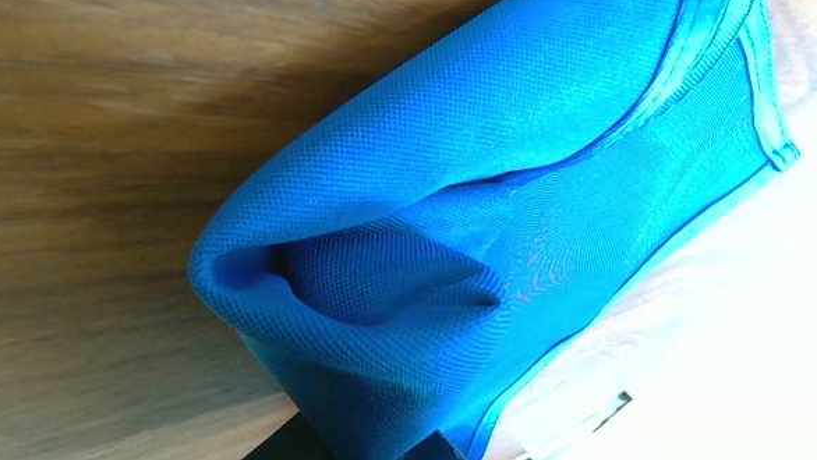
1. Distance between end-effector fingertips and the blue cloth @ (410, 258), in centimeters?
6.4 cm
